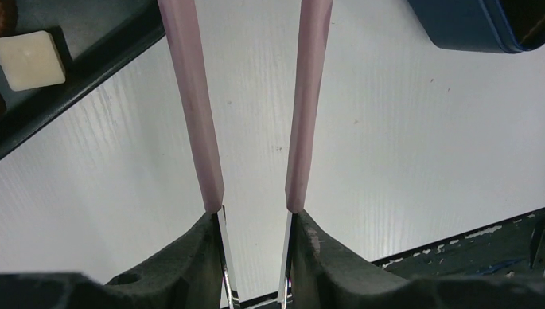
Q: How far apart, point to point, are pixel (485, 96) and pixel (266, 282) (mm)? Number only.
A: 252
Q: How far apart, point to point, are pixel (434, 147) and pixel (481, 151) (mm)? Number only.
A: 57
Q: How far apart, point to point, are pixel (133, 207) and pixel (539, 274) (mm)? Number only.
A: 482
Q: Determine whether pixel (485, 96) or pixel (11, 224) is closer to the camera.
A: pixel (11, 224)
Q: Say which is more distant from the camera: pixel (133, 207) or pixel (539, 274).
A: pixel (539, 274)
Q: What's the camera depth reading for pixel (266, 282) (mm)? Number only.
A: 310
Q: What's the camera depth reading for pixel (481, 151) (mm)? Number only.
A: 327
